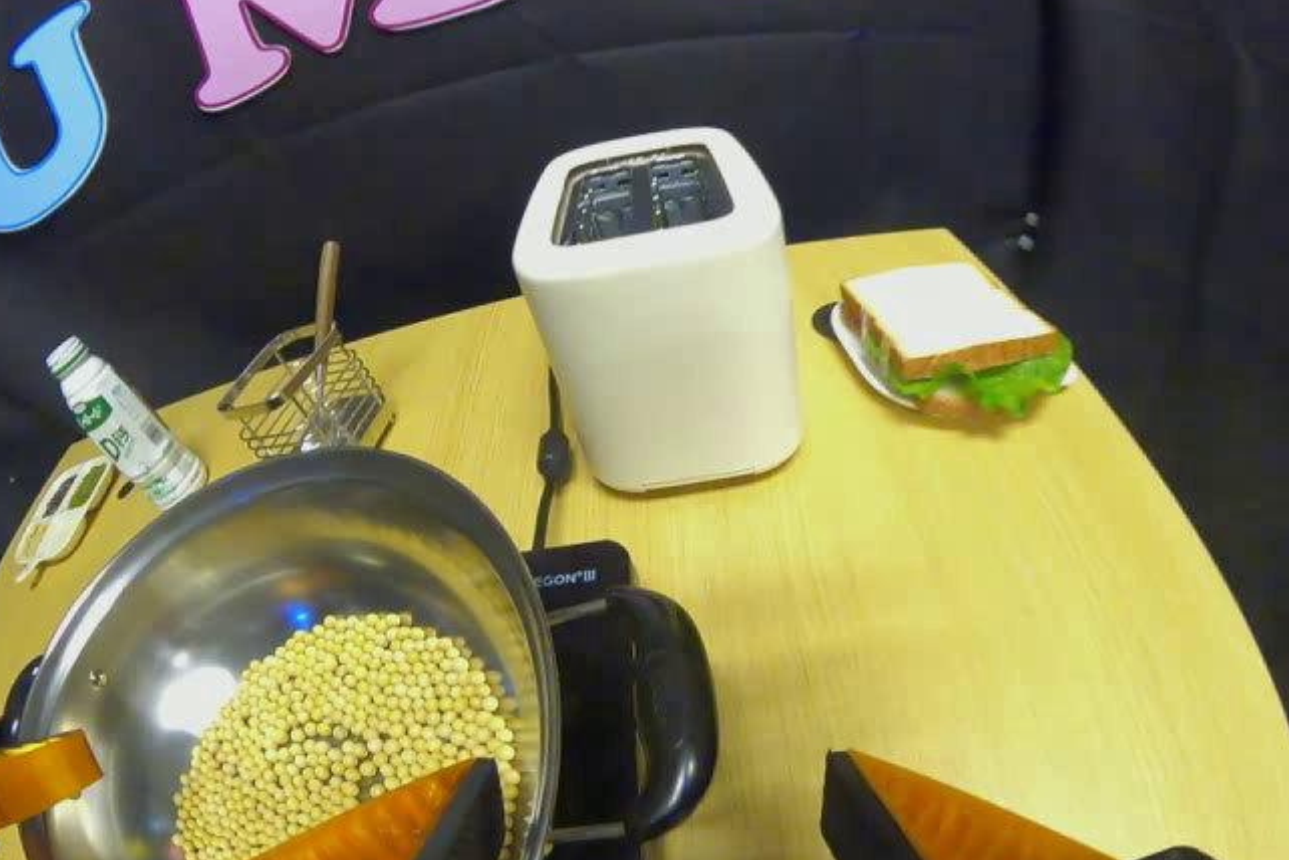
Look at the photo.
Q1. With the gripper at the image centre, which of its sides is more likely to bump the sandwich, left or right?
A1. right

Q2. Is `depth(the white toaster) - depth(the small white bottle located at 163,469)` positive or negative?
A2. negative

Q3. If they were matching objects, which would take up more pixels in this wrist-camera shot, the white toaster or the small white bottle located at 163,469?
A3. the white toaster

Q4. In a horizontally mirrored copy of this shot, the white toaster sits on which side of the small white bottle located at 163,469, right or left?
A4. left

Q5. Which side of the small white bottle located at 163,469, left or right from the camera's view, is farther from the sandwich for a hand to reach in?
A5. left

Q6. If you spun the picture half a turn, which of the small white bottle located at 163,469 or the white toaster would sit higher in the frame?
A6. the small white bottle

